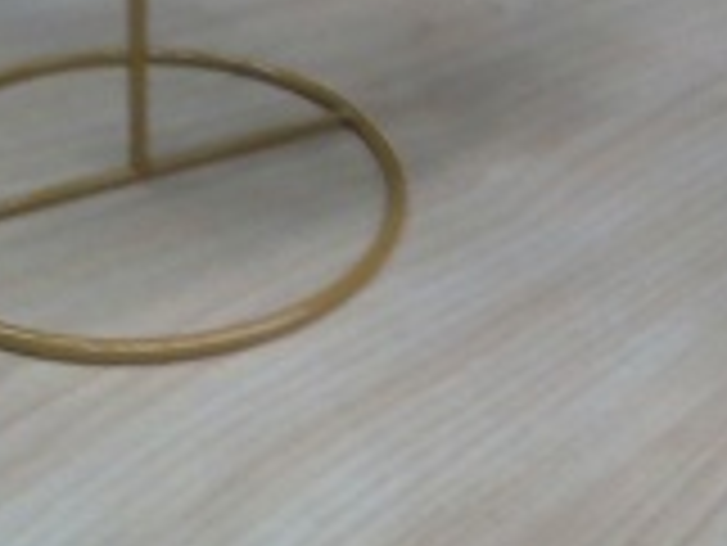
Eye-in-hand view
point column 110, row 462 z-depth: 21.1 cm
further back: point column 607, row 20 or point column 345, row 97: Point column 607, row 20
point column 512, row 282 distance from viewpoint: 27.5 cm
depth of point column 539, row 20: 41.8 cm
3D dist point column 679, row 65 to point column 607, row 20: 4.4 cm
dist point column 313, row 11 to point column 539, row 20: 9.8 cm
estimated depth of point column 313, row 11: 40.1 cm
